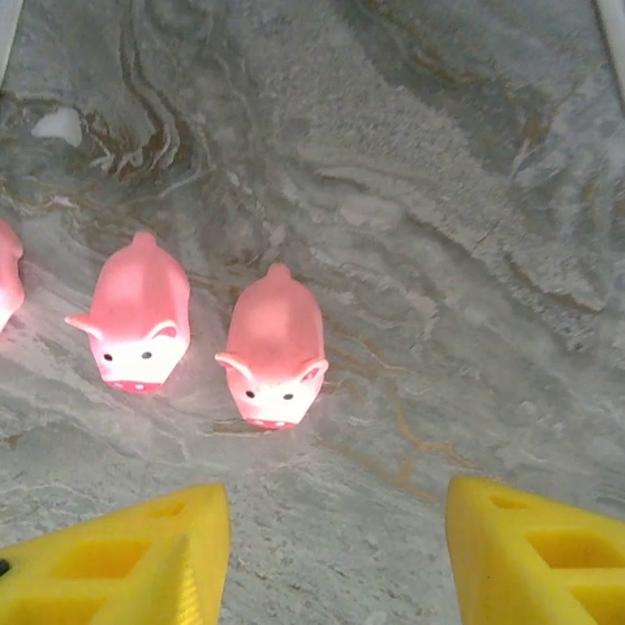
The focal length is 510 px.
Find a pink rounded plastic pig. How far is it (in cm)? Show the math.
Location: (274, 361)
Edge pixels: (249, 420), (302, 286)
Span in pixels = sqrt((302 - 249)**2 + (420 - 286)**2) = 144 px
True span ~ 4.5 cm
Depth = focal length * true span / span in pixels = 510 * 4.5 / 144 = 15.9 cm
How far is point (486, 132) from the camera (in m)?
0.215
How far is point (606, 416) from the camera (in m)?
0.174
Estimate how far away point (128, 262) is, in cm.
16.2
